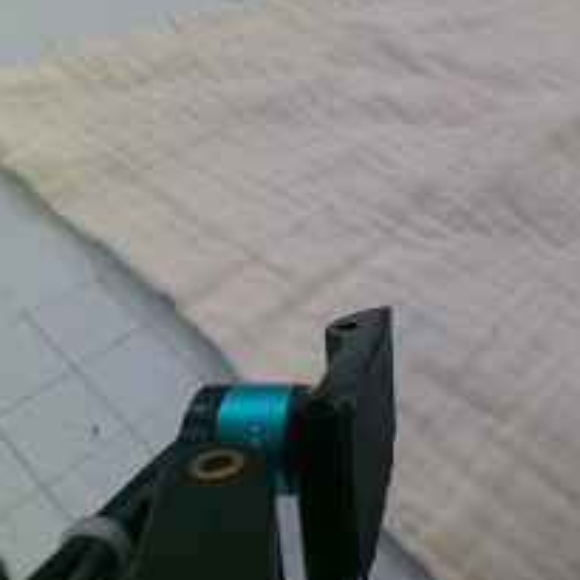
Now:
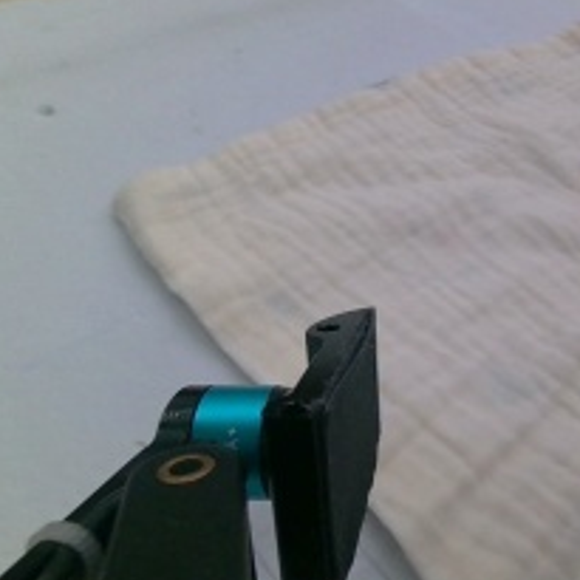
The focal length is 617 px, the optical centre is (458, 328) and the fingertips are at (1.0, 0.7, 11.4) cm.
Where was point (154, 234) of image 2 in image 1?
out of view
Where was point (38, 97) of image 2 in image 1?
out of view
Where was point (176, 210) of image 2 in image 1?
[16, 104]
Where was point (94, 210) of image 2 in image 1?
out of view
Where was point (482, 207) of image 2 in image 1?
[329, 90]
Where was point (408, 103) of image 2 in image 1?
[262, 12]
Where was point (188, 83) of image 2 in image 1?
[37, 4]
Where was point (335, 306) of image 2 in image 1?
[175, 173]
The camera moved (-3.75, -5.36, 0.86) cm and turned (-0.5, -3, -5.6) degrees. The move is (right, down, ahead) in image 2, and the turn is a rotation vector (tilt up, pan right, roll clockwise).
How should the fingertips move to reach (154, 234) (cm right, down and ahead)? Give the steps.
In image 1: out of view, so can't triangulate
Depth ≈ 20.4 cm
Right of the camera = (x - centre x) · depth / focal length = (154 - 458) · 20.4 / 617 = -10.1 cm
Down from the camera = (y - centre y) · depth / focal length = (234 - 328) · 20.4 / 617 = -3.1 cm
From the fingertips = (right, down, depth) - fingertips = (-10.1, -3.1, 20.4) - (1.0, 0.7, 11.4) = (-11.1, -3.8, 9.0) cm
If I closed now, would that point be between the fingertips? no
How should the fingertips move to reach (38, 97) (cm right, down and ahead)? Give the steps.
In image 1: out of view, so can't triangulate
Depth ≈ 24.2 cm
Right of the camera ≈ -16.7 cm
Down from the camera ≈ -9.2 cm
From the fingertips = (right, down, depth) - fingertips = (-16.7, -9.2, 24.2) - (1.0, 0.7, 11.4) = (-17.7, -9.9, 12.8) cm
If I closed now, would that point be between the fingertips? no
